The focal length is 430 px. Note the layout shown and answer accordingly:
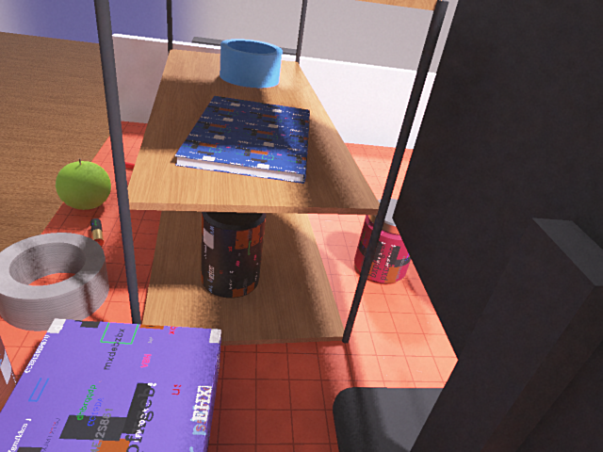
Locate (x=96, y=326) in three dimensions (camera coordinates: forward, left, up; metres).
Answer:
(0.410, 0.193, -0.095)

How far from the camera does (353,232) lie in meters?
0.711

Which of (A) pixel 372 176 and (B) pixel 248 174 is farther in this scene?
(A) pixel 372 176

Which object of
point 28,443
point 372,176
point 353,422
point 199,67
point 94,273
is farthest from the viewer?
point 372,176

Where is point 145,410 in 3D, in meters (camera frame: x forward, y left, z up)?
(0.349, 0.125, -0.148)

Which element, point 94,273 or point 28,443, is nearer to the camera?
point 28,443

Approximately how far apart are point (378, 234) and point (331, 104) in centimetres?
64.9

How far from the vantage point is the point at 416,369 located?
0.496 meters

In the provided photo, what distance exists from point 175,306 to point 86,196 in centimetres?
23.8

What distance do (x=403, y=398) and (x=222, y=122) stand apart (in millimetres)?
362

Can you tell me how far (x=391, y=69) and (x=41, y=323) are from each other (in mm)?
838

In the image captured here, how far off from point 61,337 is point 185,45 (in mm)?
701

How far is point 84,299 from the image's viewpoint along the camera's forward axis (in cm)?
47.8

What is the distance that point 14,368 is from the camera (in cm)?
42.9

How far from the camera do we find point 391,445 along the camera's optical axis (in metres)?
0.406

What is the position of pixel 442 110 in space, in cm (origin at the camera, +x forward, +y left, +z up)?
(41.6, -13.5, 11.1)

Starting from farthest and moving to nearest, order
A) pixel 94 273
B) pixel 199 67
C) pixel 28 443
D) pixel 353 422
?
1. pixel 199 67
2. pixel 94 273
3. pixel 353 422
4. pixel 28 443

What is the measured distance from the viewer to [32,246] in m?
0.507

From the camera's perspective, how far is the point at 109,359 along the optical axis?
15.08 inches

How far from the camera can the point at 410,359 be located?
1.665 feet

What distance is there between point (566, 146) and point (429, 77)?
800mm

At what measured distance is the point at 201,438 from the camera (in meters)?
0.336
